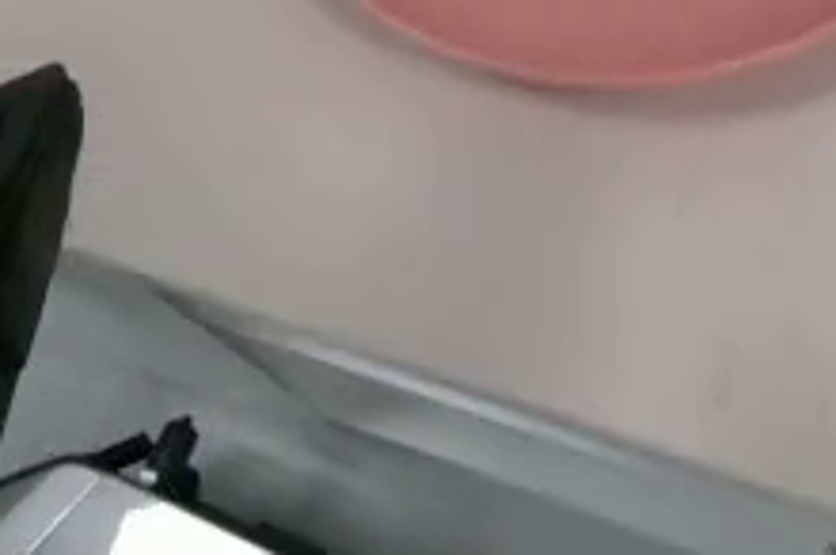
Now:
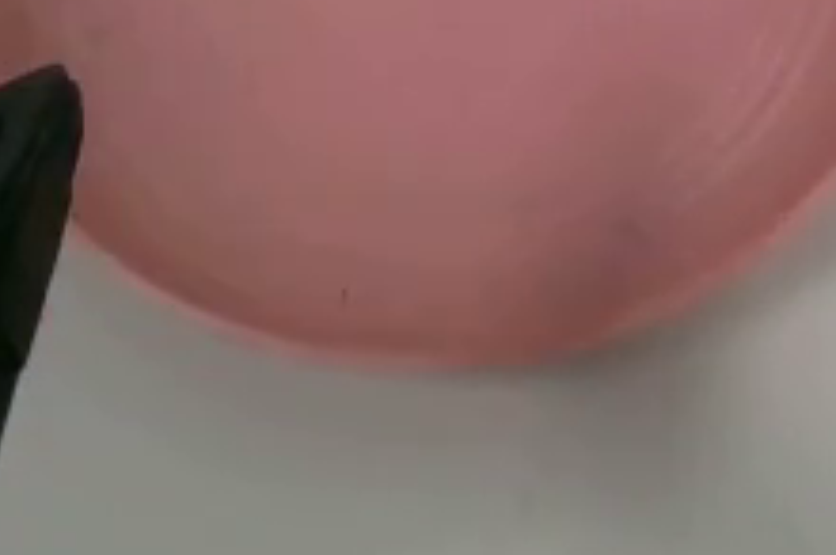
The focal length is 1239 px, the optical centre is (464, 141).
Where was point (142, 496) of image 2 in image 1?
[385, 209]
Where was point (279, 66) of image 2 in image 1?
out of view
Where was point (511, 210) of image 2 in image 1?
[674, 14]
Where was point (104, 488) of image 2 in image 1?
[355, 203]
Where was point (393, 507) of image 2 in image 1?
[580, 221]
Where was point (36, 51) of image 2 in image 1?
out of view
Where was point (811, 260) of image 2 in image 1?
out of view
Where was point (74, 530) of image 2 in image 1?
[332, 232]
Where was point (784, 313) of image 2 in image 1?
out of view
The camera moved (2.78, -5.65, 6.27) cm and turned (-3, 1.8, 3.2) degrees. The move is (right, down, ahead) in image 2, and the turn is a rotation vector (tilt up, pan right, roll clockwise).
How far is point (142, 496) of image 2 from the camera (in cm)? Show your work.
In image 1: (385, 209)
Lens distortion: small
With the camera's turn undone = (385, 209) rotated by (3, -1.8, -3.2) degrees = (348, 150)
Parallax in y = 150 - 496 = -346 px
Pixels from centre = 150 - 141 = 9 px
Depth = (focal length · move down - pixels from centre · move ahead) / parallax = (1239 · (-5.65) - 9 · 6.27) / (-346) = (-7000.35 - 56.43) / (-346) = -7056.78 / (-346) = 20.4 cm
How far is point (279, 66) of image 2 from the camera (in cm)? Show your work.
In image 1: out of view, so can't triangulate
Depth ≈ 22.3 cm
